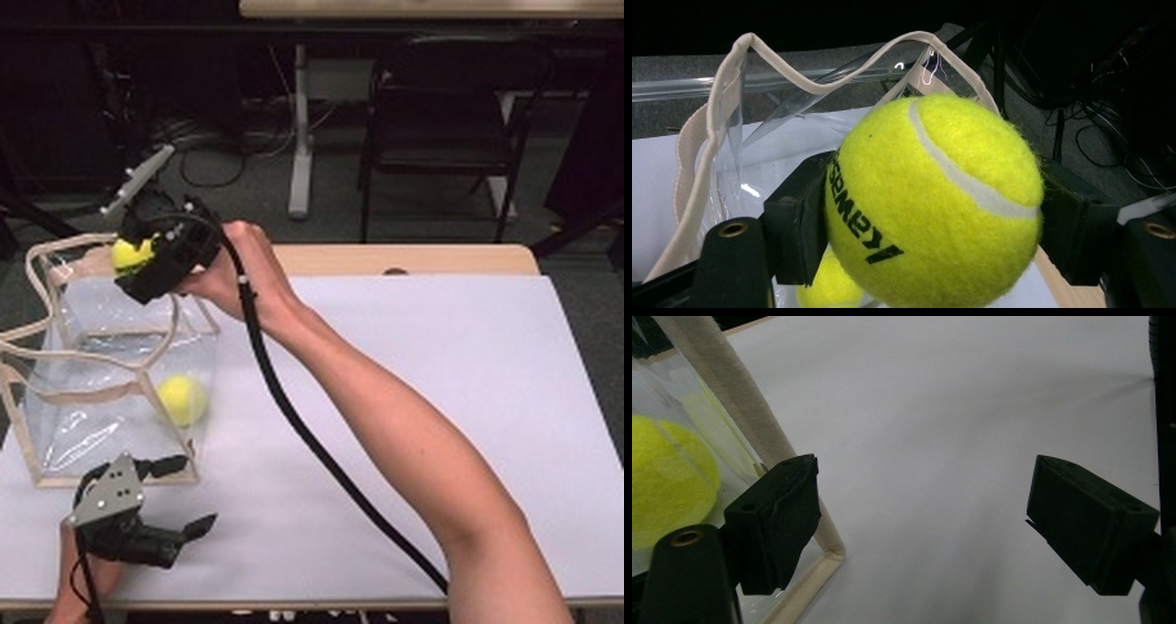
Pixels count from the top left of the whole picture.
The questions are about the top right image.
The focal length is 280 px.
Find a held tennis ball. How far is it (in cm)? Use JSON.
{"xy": [934, 203], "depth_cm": 6.3}
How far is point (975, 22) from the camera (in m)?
1.33
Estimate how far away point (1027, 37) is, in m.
1.37
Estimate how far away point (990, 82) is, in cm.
151.6
